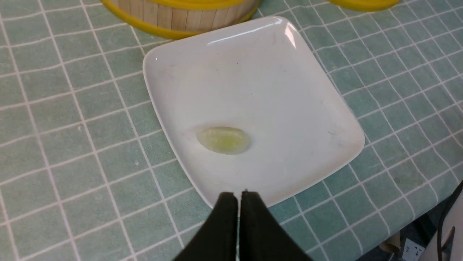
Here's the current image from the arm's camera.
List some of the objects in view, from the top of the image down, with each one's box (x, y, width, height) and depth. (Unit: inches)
yellow object: [101, 0, 160, 40]; 16.1 in
white square plate: [143, 17, 221, 190]; 17.7 in

